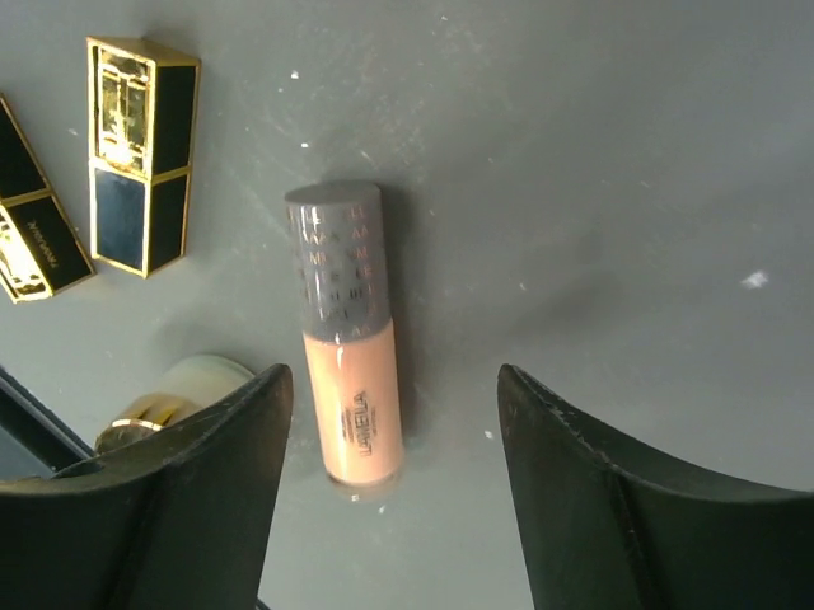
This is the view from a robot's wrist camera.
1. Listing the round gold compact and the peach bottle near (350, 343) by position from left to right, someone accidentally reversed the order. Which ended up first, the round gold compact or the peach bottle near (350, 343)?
the peach bottle
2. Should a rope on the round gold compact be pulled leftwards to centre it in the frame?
no
